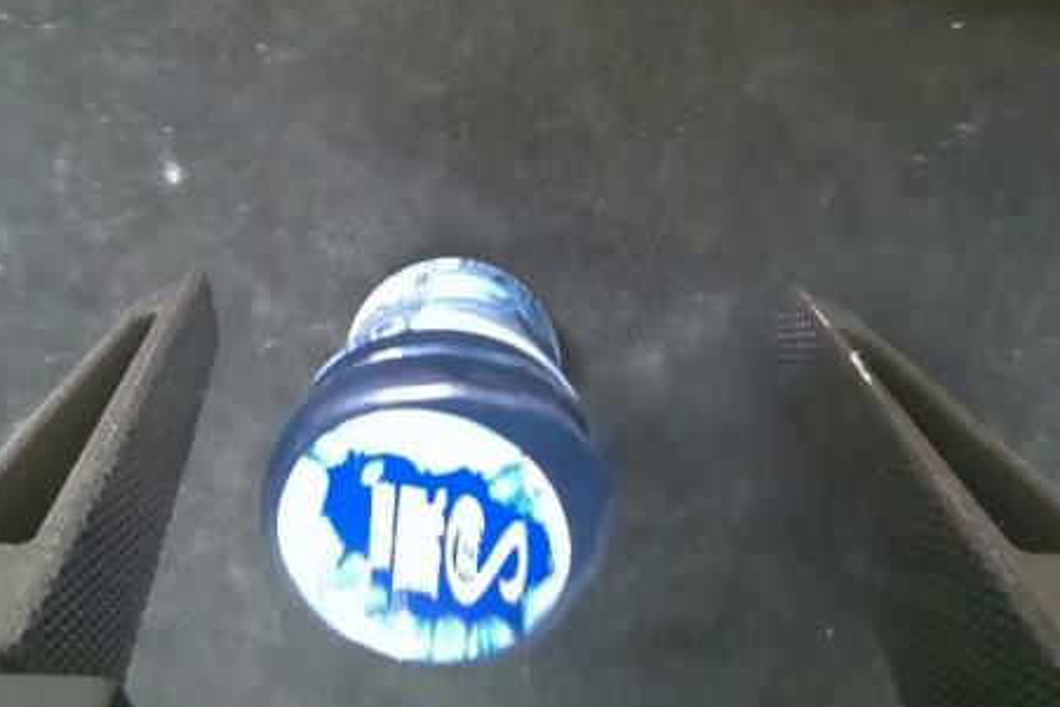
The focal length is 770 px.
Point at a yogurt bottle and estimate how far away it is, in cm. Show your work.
Pixel: (435, 470)
Edges: (312, 381), (593, 566)
Span in pixels = √((593 - 312)² + (566 - 381)²) = 336 px
Actual span ≈ 4.6 cm
Distance = focal length · actual span / span in pixels = 770 · 4.6 / 336 = 10.5 cm
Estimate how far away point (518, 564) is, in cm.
10.3
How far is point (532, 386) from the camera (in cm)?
10.2
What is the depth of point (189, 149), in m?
0.171
